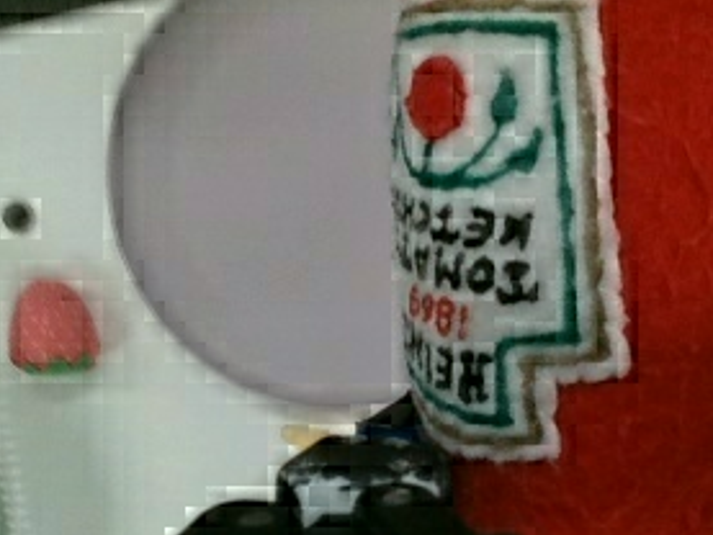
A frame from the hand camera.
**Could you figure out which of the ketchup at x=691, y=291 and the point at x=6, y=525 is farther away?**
The point at x=6, y=525.

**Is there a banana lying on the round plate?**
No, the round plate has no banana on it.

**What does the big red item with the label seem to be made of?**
Felt or plush fabric

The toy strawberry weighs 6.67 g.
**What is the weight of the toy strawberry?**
6.67 g

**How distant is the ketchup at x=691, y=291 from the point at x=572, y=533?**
Around 4.4 centimetres.

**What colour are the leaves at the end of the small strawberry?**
The strawberry's leaves are green.

